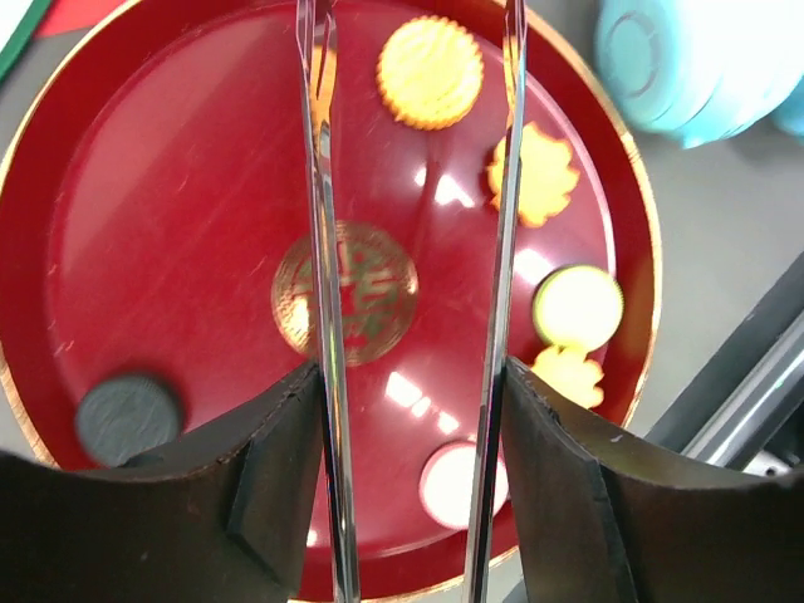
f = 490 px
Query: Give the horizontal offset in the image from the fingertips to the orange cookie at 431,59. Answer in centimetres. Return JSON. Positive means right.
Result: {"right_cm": 0.8}
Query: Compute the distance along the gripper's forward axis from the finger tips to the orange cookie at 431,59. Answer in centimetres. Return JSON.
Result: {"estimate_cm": 14.7}
